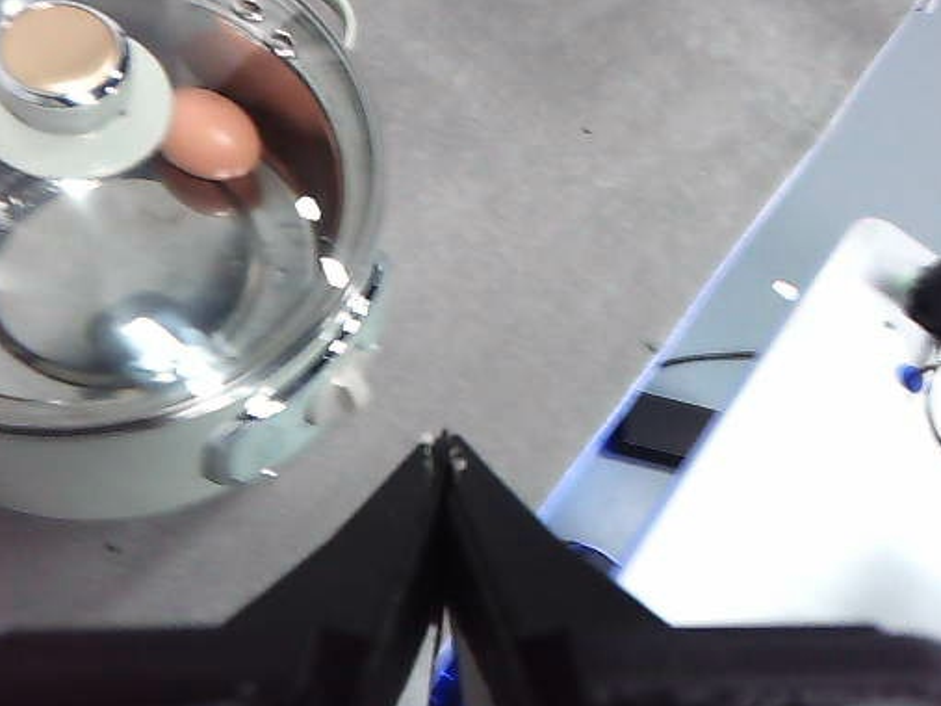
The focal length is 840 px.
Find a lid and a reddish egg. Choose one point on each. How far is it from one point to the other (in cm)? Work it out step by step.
Lid: pixel (43, 279), depth ≈ 44.1 cm
Reddish egg: pixel (212, 143), depth ≈ 43.0 cm
Offset across the image ≈ 11.4 cm
Depth offset = 44.1 − 43.0 = 1.1 cm
Total distance = √(offset across the image² + depth offset²) = √(11.4² + 1.1²) = 11.5 cm
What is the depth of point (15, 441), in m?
0.293
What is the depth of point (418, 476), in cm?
11.3
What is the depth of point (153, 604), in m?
0.398
